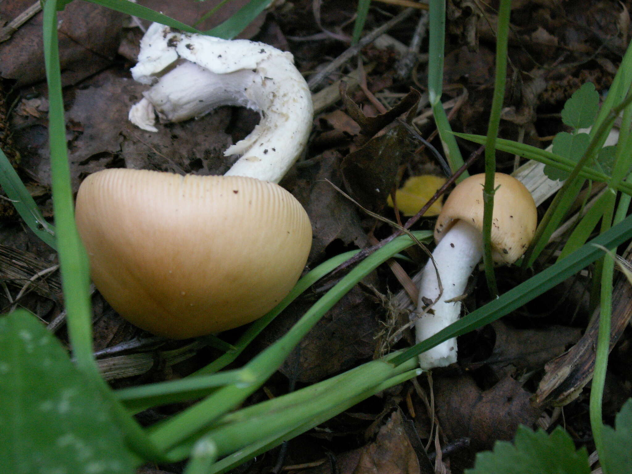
What is the direct line distance between the small twig at (413,218) and the white mushroom stem at (222,86)? (in mm) Reply in plain English. The direct distance between the small twig at (413,218) and the white mushroom stem at (222,86) works out to 73 millimeters.
Depth of the serrated green leaflet at (581,107) from the viewer? (in mm) Reply in plain English. The camera depth at the serrated green leaflet at (581,107) is 151 millimeters.
i need the depth for the white mushroom stem at (222,86)
(in mm) Reply in plain English. In this image, the depth of the white mushroom stem at (222,86) is roughly 185 millimeters.
Please identify which of the point at (316,352) and the point at (208,96) is nearest the camera. Reply in plain English. Of the two, the point at (316,352) and the point at (208,96), the one nearest the camera is the point at (316,352).
i need the depth for the small twig at (413,218)
(in mm) Reply in plain English. The small twig at (413,218) appears at a camera distance of 175 millimeters.
Between the serrated green leaflet at (581,107) and the point at (208,96), what's the distance? (in mm) Reply in plain English. The actual distance between the serrated green leaflet at (581,107) and the point at (208,96) is close to 110 millimeters.
